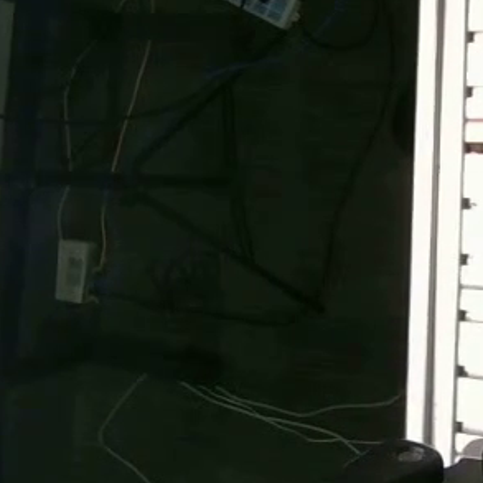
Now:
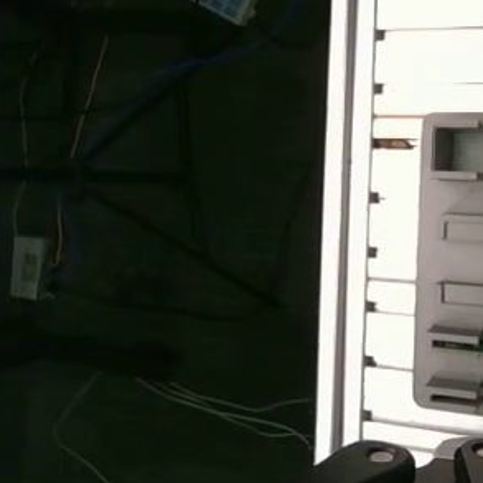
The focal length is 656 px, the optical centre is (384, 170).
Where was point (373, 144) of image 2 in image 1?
[465, 148]
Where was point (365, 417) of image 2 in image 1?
[456, 429]
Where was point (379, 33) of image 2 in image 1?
[470, 35]
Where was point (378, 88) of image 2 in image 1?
[469, 91]
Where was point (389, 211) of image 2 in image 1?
[482, 217]
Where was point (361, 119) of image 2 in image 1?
[452, 123]
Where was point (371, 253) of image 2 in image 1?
[463, 260]
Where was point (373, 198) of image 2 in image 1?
[465, 204]
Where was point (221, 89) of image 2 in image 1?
[265, 93]
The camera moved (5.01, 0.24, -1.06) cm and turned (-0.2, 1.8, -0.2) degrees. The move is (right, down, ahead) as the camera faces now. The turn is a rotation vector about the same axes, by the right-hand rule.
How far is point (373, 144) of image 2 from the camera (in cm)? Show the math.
In image 1: (465, 148)
Lens distortion: small
Corrected for the turn = (465, 148) rotated by (0.2, -1.8, 0.2) degrees = (444, 146)
Parallax in x = 444 - 373 = 71 px
Pixels from centre = 444 - 384 = 60 px
Depth = (focal length * move right - pixels from centre * move ahead) / parallax = (656 * 5.01 - 60 * (-1.06)) / 71 = (3286.56 - (-63.6)) / 71 = 3350.16 / 71 = 47.2 cm
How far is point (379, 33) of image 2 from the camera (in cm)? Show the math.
In image 1: (470, 35)
Lens distortion: small
Corrected for the turn = (470, 35) rotated by (0.2, -1.8, 0.2) degrees = (450, 33)
Parallax in x = 450 - 379 = 71 px
Pixels from centre = 450 - 384 = 66 px
Depth = (focal length * move right - pixels from centre * move ahead) / parallax = (656 * 5.01 - 66 * (-1.06)) / 71 = (3286.56 - (-69.96)) / 71 = 3356.52 / 71 = 47.3 cm
